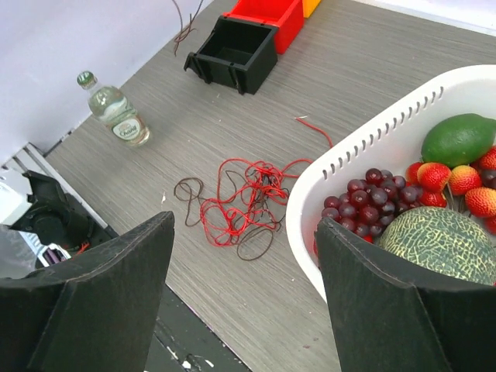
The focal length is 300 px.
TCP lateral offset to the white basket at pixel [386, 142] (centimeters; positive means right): +17
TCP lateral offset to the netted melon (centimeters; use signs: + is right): +19
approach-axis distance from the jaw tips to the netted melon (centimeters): 7
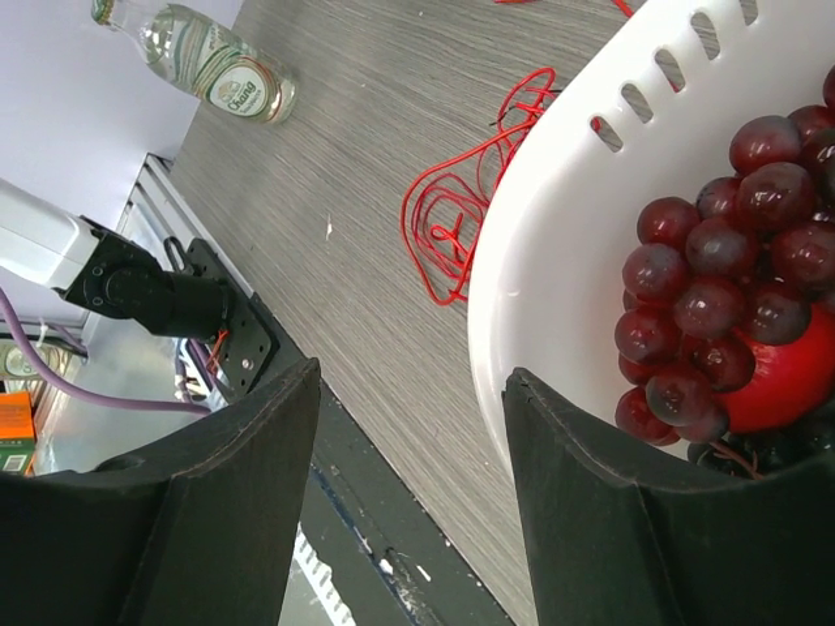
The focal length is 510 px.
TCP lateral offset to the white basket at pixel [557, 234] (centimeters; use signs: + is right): +5
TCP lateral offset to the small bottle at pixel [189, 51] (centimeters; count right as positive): -19
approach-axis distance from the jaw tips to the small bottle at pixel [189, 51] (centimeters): 35
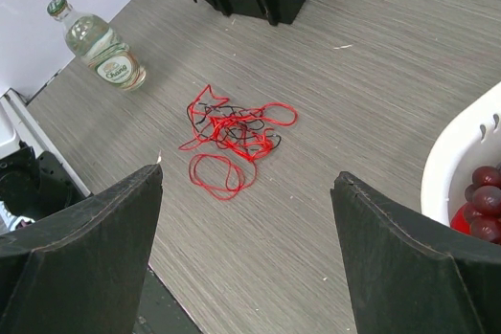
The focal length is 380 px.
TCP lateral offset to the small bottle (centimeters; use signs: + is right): -22
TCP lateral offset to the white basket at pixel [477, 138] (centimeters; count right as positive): +16
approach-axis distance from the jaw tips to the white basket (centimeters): 8
